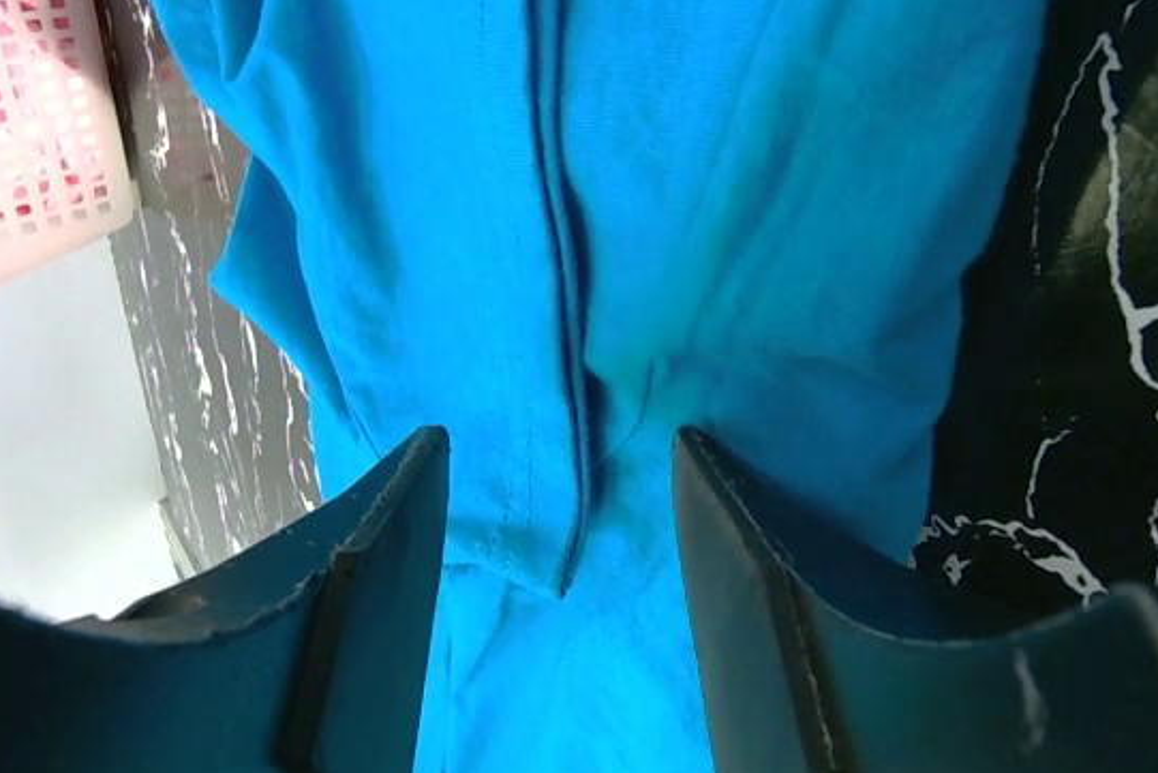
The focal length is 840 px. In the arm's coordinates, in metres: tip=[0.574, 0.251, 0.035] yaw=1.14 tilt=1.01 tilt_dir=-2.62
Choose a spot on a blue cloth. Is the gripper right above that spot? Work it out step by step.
Blue cloth: at (626, 108)
Spot straight below the gripper: (611, 420)
Error right in the image ≈ 0.004 m
Error up in the image ≈ 0.057 m
Image right, in the arm's axes = (cos(yaw), sin(yaw)) = (cos(1.14), sin(1.14)) = (0.418, 0.909)
Image up, in the arm's axes = (-sin(yaw), cos(yaw)) = (-0.909, 0.418)
Move = error right × image right + error up × image up = 0.004 × (0.418, 0.909) + 0.057 × (-0.909, 0.418) = (-0.050, 0.027) m
New position = tip + move = (0.574, 0.251) + (-0.050, 0.027) = (0.524, 0.278) m
Length of the move = √((-0.050)² + 0.027²) = 0.057 m
Lined up (within 0.02 m)? 0.057 ≥ 0.02, so no
